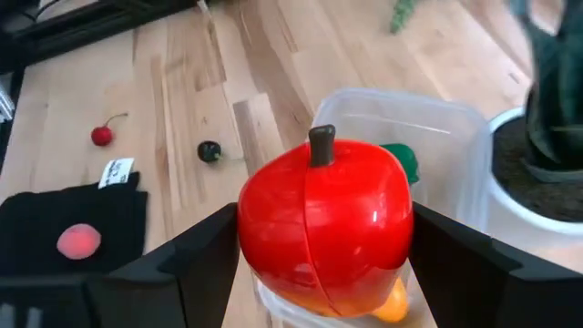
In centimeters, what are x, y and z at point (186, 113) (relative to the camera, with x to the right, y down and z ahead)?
(-13.8, -6.4, 36.5)

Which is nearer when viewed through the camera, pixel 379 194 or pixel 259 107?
pixel 379 194

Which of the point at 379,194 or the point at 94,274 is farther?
the point at 94,274

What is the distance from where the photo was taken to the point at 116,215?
0.30m

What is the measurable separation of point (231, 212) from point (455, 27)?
37.6 cm

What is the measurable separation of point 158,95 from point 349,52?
253 mm

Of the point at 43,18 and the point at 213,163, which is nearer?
the point at 213,163

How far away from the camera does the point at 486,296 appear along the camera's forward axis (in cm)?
6.4

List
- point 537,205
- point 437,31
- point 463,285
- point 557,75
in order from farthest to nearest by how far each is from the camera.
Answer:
1. point 437,31
2. point 537,205
3. point 557,75
4. point 463,285

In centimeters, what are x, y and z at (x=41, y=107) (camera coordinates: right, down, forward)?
(-36.8, -8.1, 41.9)

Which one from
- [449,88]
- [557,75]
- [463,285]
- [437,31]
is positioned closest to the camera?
[463,285]

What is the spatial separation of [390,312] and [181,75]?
0.37 metres

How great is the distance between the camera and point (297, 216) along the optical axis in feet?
0.27

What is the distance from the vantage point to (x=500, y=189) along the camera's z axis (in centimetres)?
19.1

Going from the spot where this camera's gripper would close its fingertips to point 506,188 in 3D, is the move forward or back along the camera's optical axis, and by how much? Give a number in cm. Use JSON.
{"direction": "forward", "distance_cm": 8.6}

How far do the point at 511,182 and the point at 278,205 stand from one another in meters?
0.19

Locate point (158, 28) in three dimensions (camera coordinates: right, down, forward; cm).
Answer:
(-21.6, -21.1, 45.4)

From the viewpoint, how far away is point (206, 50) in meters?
0.41

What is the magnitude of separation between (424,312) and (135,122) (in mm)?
379

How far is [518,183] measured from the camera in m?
0.20

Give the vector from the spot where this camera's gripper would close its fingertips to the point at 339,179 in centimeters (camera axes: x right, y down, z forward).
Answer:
(0.1, -1.4, -2.4)

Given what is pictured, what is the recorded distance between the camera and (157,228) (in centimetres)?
30.3

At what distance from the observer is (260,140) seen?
32.8cm

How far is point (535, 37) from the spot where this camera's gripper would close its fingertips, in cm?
12.2

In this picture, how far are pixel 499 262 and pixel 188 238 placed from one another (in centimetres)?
7.3

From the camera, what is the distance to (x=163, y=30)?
449 mm

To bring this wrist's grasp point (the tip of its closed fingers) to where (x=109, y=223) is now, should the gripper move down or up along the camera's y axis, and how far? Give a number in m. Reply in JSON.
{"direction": "down", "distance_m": 0.043}
